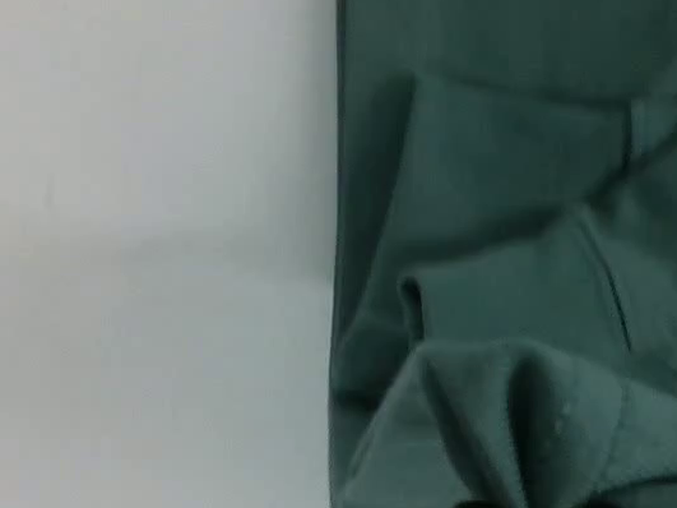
<question>Could you estimate how far point <231, 470> is from the camera? (in centimeters) Answer in JSON.</question>
<answer>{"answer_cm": 31.5}</answer>
<question>Which lies at a shorter distance from the camera: point <673, 294> or point <508, 506>? Answer in JSON.</question>
<answer>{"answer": "point <508, 506>"}</answer>
<question>I want to know how far point <608, 199> is from the camera. (in centimeters) Answer in JSON.</question>
<answer>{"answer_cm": 29.5}</answer>
<question>Distance of point <339, 40> from the lens? (in centimeters) Answer in JSON.</question>
<answer>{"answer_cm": 30.4}</answer>
<question>Estimate, in the real 3D scene, the distance from point <578, 125> to point <608, 199>. (in centimeters) Answer in JSON.</question>
<answer>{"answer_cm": 2.1}</answer>
<question>depth from camera for point <87, 466>
(in centimeters) Answer in JSON.</question>
<answer>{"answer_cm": 32.1}</answer>
